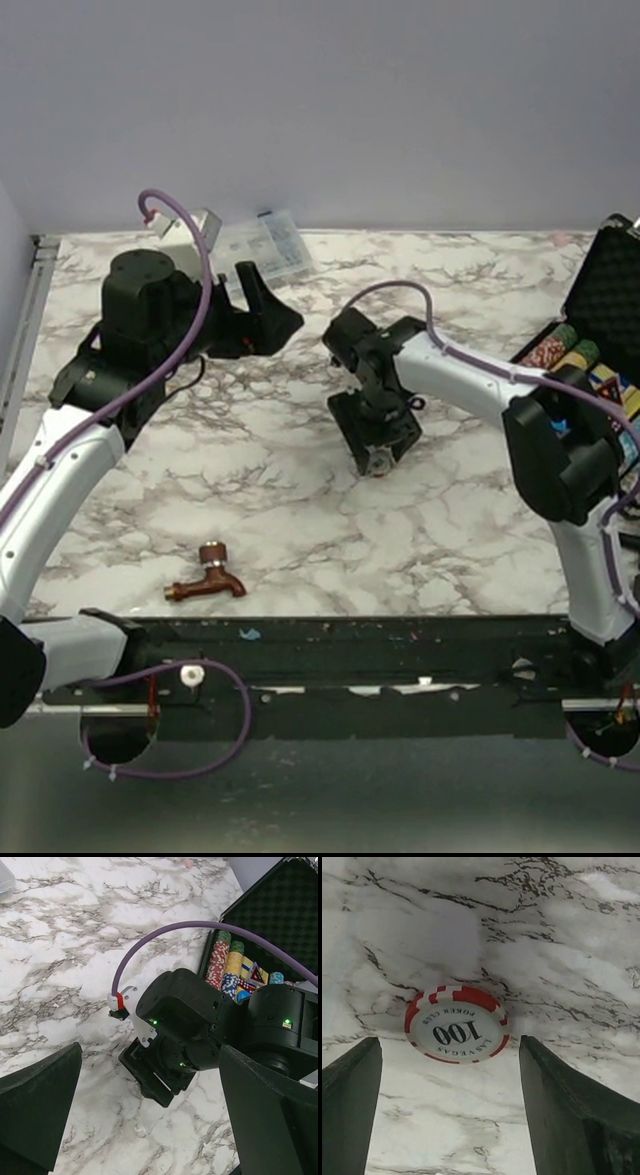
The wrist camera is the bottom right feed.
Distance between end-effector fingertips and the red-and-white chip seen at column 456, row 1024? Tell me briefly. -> 10 mm, roughly.
